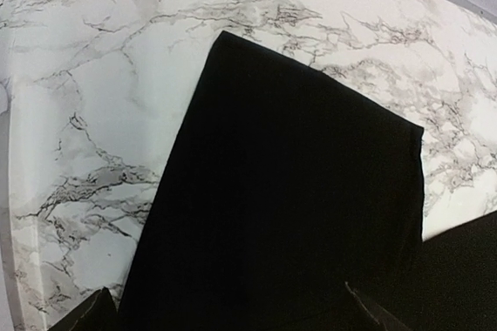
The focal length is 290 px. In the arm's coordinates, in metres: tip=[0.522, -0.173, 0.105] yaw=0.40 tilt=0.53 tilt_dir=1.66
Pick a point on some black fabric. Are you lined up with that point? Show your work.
Black fabric: pixel (289, 199)
Where the gripper would land: (201, 248)
Error right in the image ≈ 0.060 m
Error up in the image ≈ 0.030 m
Image right, in the arm's axes = (cos(yaw), sin(yaw)) = (cos(0.40), sin(0.40)) = (0.921, 0.389)
Image up, in the arm's axes = (-sin(yaw), cos(yaw)) = (-0.389, 0.921)
Move = error right · image right + error up · image up = 0.060 · (0.921, 0.389) + 0.030 · (-0.389, 0.921) = (0.044, 0.051) m
Target = tip + move = (0.522, -0.173) + (0.044, 0.051) = (0.566, -0.122) m
Length of the move = √(0.044² + 0.051²) = 0.067 m
Lined up (within 0.02 m)? 0.067 ≥ 0.02, so no
